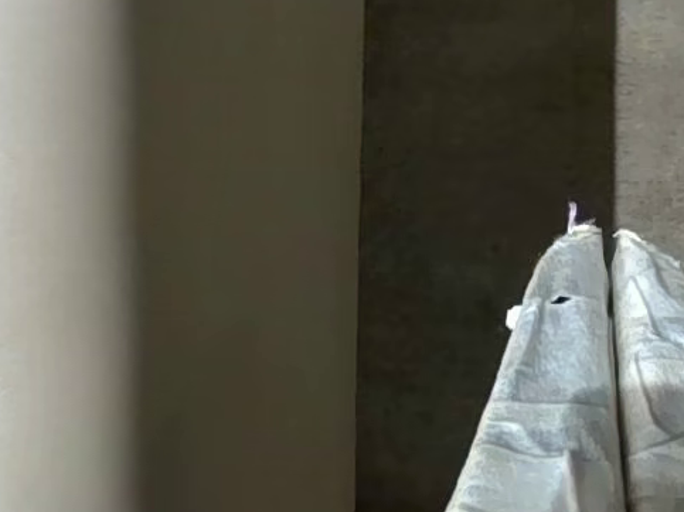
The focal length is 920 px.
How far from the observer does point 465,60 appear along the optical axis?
59.0 centimetres

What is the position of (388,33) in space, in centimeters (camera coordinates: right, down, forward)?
(3.2, -14.2, 60.3)

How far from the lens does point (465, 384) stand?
581 mm

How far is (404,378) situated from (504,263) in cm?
9.8

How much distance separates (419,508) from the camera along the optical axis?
58.7cm

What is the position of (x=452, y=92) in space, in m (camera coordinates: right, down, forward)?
(0.072, -0.104, 0.591)

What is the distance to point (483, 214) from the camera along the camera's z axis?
583mm

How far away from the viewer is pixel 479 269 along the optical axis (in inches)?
22.92

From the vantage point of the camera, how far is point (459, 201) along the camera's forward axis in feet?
1.926

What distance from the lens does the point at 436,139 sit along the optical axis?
1.942 feet

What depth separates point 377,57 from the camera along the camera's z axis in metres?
0.604

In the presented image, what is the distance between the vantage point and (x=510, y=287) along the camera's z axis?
57.8cm

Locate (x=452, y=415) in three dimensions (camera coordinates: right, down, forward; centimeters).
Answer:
(7.2, 10.3, 58.3)
